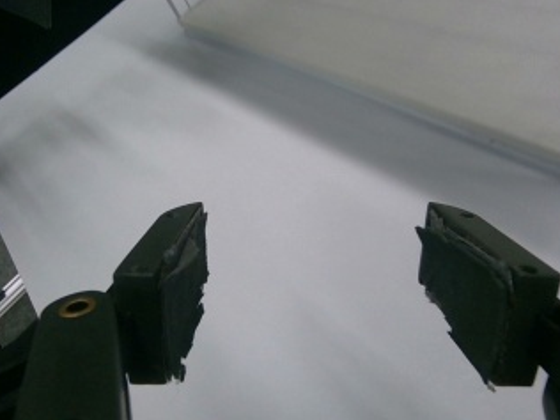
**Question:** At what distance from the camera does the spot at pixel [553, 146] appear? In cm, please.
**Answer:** about 19.5 cm

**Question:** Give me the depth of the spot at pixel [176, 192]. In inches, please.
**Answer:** about 11.5 in

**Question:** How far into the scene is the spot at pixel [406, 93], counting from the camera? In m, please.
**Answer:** about 0.248 m

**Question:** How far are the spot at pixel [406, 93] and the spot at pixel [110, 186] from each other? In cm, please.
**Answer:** about 24.2 cm

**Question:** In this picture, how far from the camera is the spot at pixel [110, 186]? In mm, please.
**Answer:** about 322 mm

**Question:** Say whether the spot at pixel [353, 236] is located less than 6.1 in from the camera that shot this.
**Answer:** no

